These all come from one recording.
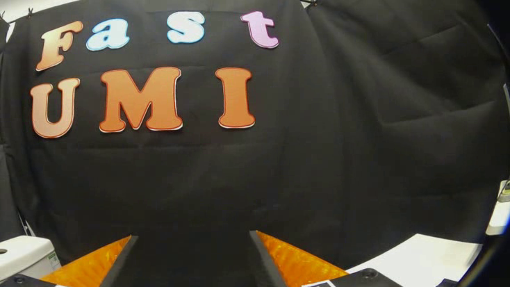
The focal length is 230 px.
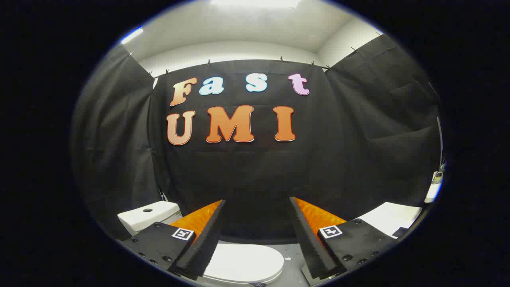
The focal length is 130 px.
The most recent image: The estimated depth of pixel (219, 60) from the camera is 138 centimeters.
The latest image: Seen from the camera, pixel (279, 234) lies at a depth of 112 centimeters.
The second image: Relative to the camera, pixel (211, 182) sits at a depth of 116 centimeters.
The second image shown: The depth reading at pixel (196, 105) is 122 centimeters.
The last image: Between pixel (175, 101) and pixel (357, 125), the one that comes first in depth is pixel (357, 125).
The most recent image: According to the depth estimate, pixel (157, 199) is 103 centimeters from the camera.
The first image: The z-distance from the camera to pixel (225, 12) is 129 centimeters.
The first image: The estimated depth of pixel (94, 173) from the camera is 98 centimeters.
